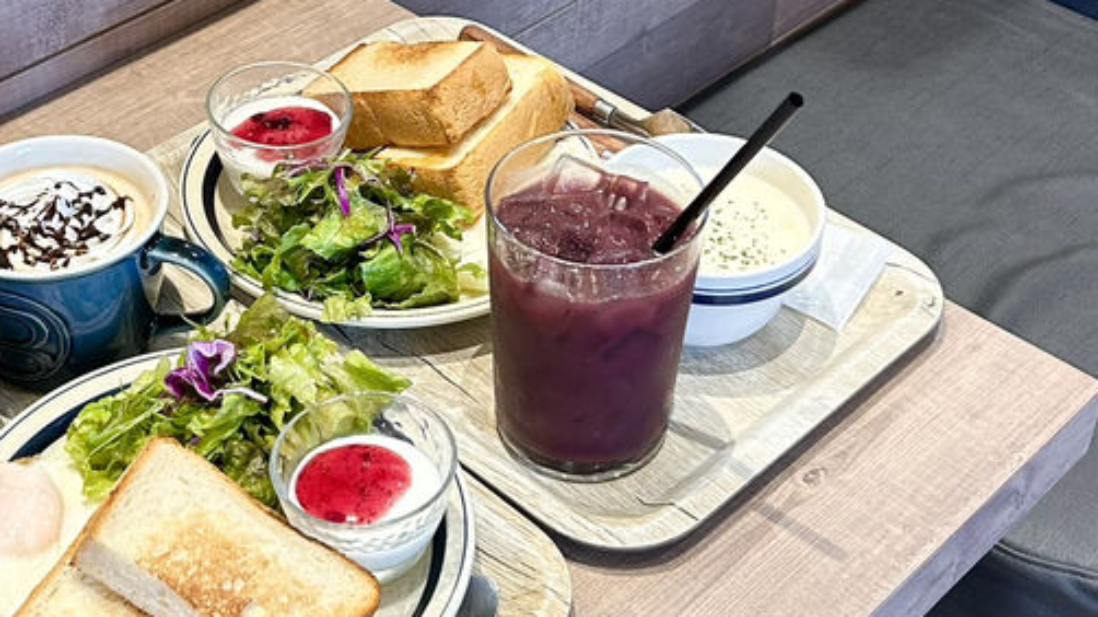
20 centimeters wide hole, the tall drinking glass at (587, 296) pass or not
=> yes
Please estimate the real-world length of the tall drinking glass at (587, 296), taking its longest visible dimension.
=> 14.2 centimeters
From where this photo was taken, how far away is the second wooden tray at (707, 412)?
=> 121.7 centimeters
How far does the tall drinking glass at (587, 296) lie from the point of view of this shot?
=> 113.2 centimeters
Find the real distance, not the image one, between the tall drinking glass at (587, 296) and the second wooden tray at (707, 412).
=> 11.5 centimeters
